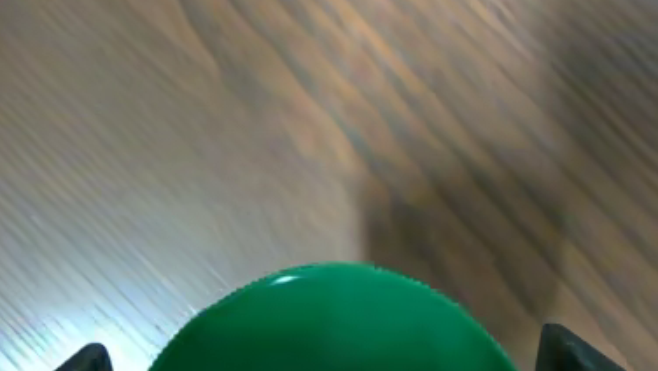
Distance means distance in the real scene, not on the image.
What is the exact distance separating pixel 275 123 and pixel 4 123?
10.0 cm

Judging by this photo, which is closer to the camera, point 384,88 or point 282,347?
point 282,347

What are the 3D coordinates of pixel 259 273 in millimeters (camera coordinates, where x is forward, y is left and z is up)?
(206, 25, -32)

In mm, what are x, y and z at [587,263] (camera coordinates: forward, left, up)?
(213, -96, -29)

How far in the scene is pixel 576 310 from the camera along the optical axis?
21.1 centimetres

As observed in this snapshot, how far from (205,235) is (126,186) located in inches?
1.34

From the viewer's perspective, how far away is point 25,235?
20.3cm

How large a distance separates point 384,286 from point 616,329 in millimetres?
157

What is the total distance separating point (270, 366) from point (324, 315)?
0.011 meters

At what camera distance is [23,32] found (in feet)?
0.684

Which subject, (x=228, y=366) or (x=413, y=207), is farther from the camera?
(x=413, y=207)

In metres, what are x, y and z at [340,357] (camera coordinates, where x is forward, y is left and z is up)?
(0.089, -0.002, -0.027)

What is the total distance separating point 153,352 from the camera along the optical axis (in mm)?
202

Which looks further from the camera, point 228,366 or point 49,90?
point 49,90

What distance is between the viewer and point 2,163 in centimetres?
20.4

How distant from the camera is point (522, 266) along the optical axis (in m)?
0.211

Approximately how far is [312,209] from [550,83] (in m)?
0.102

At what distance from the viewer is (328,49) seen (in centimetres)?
21.4

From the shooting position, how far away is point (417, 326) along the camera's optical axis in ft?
0.302

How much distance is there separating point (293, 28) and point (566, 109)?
0.354ft

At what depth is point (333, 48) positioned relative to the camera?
21.4cm
